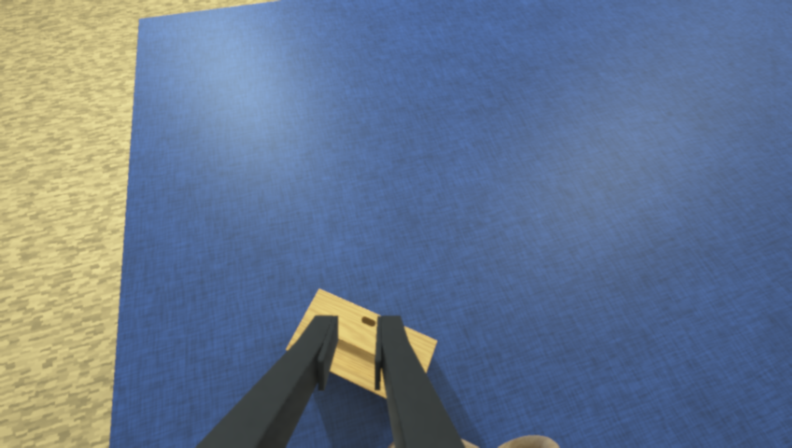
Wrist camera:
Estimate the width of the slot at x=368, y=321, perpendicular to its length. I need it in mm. 5 mm
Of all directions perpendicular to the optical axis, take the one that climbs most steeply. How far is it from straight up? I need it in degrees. 63°
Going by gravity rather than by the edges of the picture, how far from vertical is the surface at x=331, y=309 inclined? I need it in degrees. 90°
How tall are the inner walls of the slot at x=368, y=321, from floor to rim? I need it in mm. 8 mm
